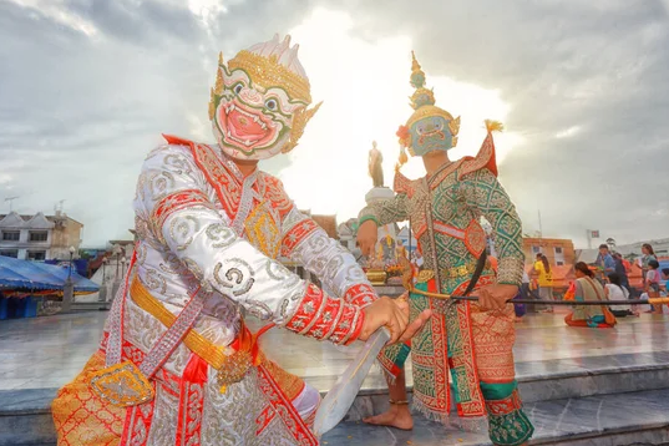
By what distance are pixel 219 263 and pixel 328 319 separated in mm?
333

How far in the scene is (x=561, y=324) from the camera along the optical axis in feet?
31.1

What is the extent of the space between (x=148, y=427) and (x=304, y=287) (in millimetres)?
780

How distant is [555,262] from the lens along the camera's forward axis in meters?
33.4

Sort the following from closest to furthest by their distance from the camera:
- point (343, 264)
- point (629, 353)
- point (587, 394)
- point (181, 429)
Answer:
point (181, 429) < point (343, 264) < point (587, 394) < point (629, 353)

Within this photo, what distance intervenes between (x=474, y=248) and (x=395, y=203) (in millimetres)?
797

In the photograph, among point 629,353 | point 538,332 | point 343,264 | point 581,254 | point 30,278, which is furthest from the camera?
point 581,254

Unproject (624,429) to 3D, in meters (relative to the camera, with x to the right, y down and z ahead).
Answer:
(2.26, 1.61, 2.92)

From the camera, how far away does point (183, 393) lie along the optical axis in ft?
4.12

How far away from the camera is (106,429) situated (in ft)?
4.02

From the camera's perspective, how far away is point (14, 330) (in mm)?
9940

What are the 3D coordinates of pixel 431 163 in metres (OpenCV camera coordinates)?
(0.75, -0.46, 2.93)

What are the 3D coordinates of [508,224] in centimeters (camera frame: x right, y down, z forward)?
(108, 1, 233)

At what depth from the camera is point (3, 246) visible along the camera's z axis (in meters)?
40.8

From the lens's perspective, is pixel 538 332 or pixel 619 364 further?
pixel 538 332

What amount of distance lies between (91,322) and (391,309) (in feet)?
47.3

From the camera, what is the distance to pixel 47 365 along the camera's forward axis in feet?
14.7

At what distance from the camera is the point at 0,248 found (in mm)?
40716

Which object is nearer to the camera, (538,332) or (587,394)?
(587,394)

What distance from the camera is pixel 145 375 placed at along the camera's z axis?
1.25 m

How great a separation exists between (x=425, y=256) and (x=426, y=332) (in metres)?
0.54

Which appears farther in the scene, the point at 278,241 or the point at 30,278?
the point at 30,278

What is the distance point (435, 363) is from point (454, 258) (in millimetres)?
714
